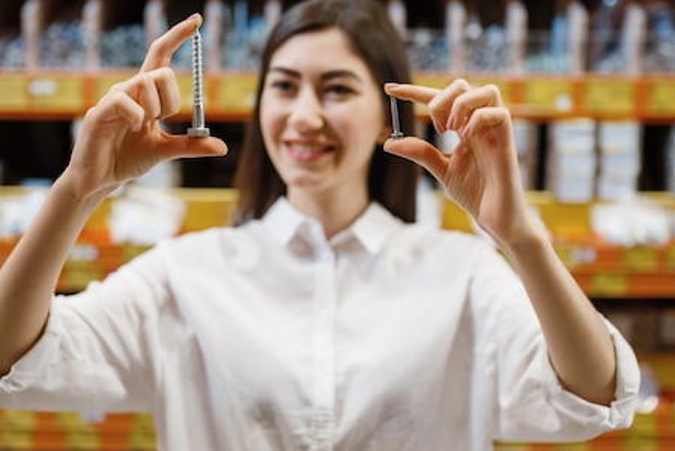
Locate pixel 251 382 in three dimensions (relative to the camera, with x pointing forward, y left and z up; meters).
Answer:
(1.41, 0.12, -0.22)

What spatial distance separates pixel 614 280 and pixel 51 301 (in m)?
1.49

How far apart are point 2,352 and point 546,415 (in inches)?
27.7

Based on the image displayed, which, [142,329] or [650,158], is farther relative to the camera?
[650,158]

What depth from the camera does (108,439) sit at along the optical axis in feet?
7.75

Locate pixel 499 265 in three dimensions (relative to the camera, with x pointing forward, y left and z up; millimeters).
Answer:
(1476, -243, -60)

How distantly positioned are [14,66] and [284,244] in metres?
1.17

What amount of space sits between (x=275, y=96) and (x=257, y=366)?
0.40m

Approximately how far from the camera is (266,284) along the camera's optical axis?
59.3 inches

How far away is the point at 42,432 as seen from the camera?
2.37 m

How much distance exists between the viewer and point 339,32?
4.92ft

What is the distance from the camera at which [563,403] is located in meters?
1.24

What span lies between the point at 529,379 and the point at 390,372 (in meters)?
0.21

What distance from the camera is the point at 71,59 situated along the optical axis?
238 cm

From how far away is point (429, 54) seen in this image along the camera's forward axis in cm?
238

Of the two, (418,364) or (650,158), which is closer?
(418,364)

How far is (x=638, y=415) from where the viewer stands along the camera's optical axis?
238 centimetres

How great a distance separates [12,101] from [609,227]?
1.47m

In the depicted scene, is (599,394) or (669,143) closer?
(599,394)

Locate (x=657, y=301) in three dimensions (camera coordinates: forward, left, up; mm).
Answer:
(2646, -858, -203)

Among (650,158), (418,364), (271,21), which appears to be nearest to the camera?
(418,364)

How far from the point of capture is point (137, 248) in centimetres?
233

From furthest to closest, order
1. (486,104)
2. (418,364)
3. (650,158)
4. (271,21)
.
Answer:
(650,158)
(271,21)
(418,364)
(486,104)
